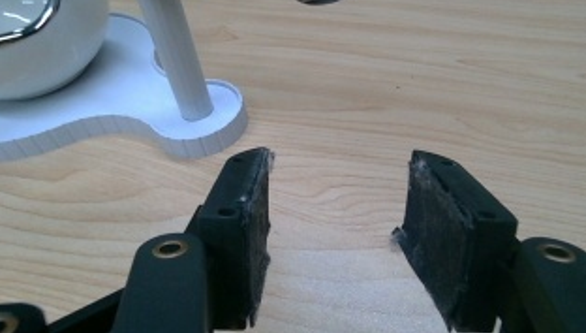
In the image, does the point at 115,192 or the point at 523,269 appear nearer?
the point at 523,269

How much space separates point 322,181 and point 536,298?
0.535ft

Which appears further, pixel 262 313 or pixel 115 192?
pixel 115 192

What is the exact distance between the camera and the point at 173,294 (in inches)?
2.39

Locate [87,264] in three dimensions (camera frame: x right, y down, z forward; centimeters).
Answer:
(-10.0, 4.8, 20.2)

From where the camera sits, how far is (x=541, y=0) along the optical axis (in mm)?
326

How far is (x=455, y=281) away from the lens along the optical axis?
0.079 metres

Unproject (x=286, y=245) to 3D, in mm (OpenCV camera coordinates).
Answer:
(-3, 38, 197)

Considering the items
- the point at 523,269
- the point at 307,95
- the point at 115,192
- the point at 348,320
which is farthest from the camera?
the point at 307,95

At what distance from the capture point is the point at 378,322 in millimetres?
168

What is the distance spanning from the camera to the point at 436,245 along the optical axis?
0.289ft

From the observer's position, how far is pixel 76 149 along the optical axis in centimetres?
26.1

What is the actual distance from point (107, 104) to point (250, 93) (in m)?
0.093

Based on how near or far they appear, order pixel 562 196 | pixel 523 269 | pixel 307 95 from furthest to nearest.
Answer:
pixel 307 95, pixel 562 196, pixel 523 269

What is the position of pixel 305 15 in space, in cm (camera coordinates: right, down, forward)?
(1.1, -12.8, 34.7)

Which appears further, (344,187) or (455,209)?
(344,187)

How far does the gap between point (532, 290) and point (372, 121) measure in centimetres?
19.4

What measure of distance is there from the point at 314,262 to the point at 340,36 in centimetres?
19.7

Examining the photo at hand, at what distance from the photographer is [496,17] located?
1.035ft

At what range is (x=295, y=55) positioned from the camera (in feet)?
1.011

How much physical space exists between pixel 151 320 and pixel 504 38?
318 mm

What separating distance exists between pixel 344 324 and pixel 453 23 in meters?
0.252

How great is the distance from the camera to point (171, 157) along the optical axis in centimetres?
24.7
